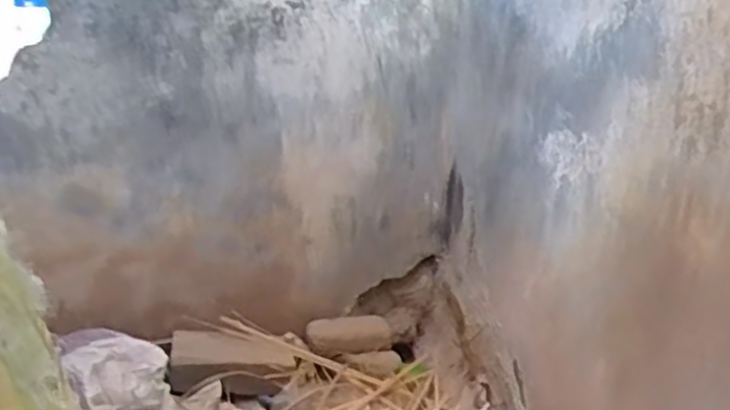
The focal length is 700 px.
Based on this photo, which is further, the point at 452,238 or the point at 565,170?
the point at 452,238

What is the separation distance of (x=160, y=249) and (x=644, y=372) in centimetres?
102.1

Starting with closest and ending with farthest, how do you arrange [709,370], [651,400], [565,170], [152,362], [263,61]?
[709,370], [651,400], [565,170], [152,362], [263,61]

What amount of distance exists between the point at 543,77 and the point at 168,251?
2.919 ft

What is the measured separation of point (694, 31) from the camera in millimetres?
944

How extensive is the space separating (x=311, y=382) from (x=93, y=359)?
0.49 m

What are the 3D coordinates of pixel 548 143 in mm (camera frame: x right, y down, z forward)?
(349, -116, 1329)

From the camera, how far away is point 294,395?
1.53 metres

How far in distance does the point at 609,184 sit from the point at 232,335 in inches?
37.23

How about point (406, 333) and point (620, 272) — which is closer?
point (620, 272)

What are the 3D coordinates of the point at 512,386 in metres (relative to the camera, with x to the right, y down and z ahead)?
(0.316, 0.390, 1.498)

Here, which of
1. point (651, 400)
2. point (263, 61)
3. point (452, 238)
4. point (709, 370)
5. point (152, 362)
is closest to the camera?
point (709, 370)

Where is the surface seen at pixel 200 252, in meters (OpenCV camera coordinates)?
(-0.377, 0.109, 1.609)

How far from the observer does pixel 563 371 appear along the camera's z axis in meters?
1.36

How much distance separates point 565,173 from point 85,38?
37.05 inches

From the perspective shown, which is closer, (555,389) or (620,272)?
(620,272)

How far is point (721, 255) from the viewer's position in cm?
94.4

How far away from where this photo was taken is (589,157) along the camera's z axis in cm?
121.3

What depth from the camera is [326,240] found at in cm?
172.8

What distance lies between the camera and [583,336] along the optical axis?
4.267ft

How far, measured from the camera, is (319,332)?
1.68m

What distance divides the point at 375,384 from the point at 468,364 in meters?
0.24

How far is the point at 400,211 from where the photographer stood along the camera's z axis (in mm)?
1762
